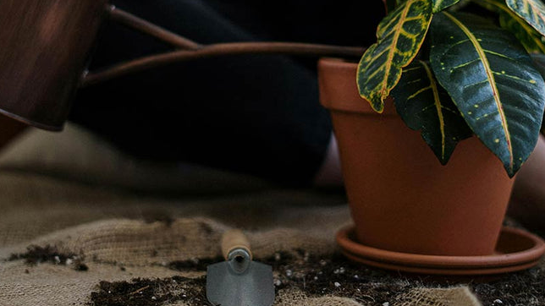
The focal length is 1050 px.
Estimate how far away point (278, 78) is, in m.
1.060
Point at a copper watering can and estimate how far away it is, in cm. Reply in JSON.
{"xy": [37, 17], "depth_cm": 76.5}
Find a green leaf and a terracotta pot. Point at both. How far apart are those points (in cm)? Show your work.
Green leaf: at (489, 84), depth ≈ 69.0 cm
Terracotta pot: at (410, 178), depth ≈ 75.6 cm
Difference in the image plane ≈ 8.2 cm
Depth difference = 75.6 - 69.0 = 6.6 cm
Total distance = √(difference in the image plane² + depth difference²) = √(8.2² + 6.6²) = 10.5 cm
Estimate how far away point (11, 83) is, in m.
0.757
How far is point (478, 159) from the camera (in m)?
0.747
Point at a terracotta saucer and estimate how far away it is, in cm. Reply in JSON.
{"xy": [494, 264], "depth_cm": 75.3}
